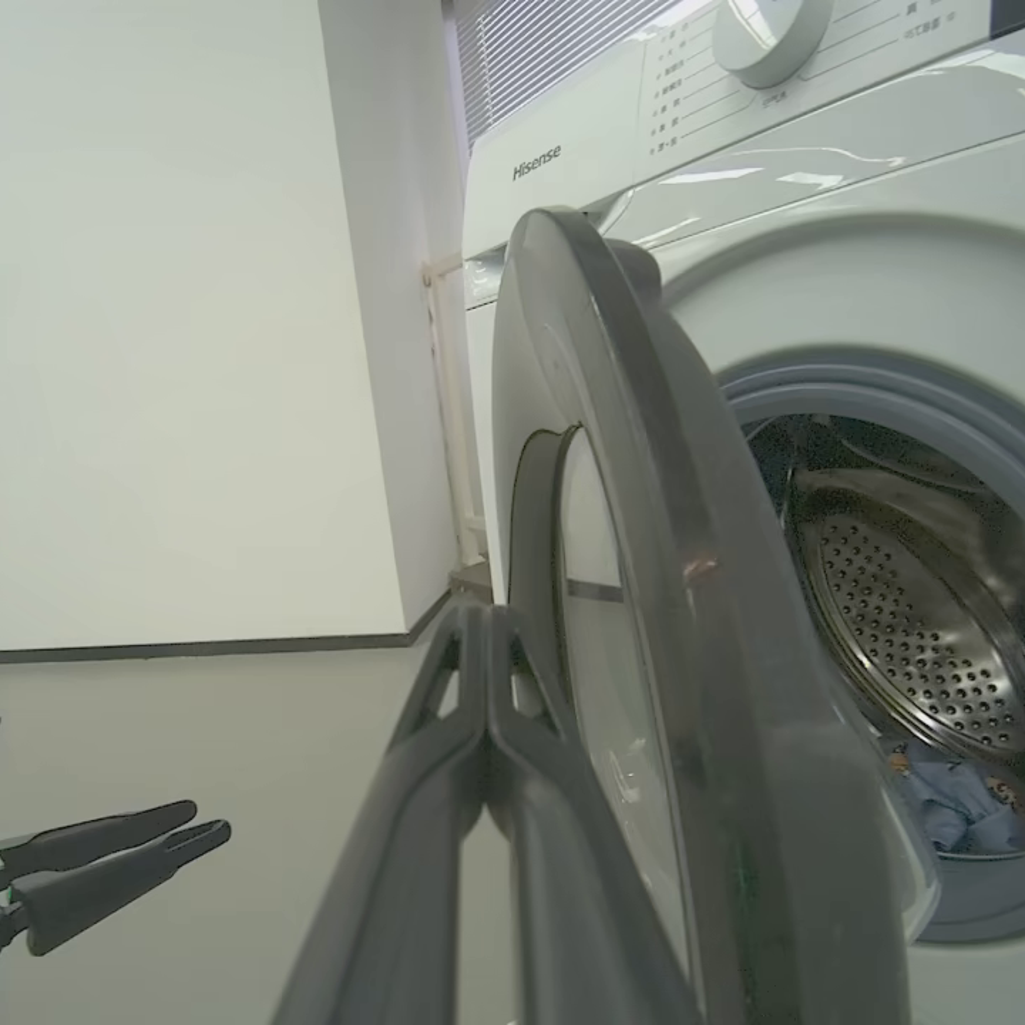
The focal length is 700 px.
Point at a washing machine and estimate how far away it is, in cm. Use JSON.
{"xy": [980, 222], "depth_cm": 26.2}
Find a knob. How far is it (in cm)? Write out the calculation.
Location: (752, 40)
Edges: (713, 44), (817, 44)
Span in the image = 817 − 713 = 104 px
Actual span ≈ 4.9 cm
Distance = focal length × actual span ÷ span in the image = 700 × 4.9 ÷ 104 = 33.0 cm
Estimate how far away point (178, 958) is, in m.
0.785
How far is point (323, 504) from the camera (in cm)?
173.3
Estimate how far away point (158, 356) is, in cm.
170.0
